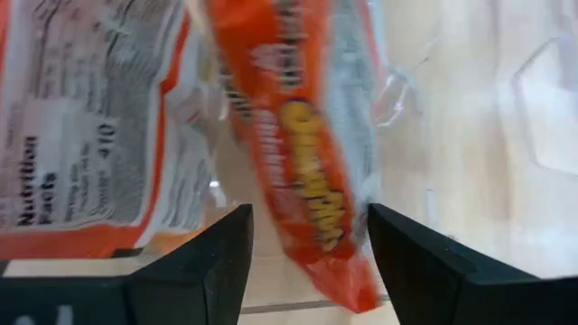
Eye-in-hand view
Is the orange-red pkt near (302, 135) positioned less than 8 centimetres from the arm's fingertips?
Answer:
Yes.
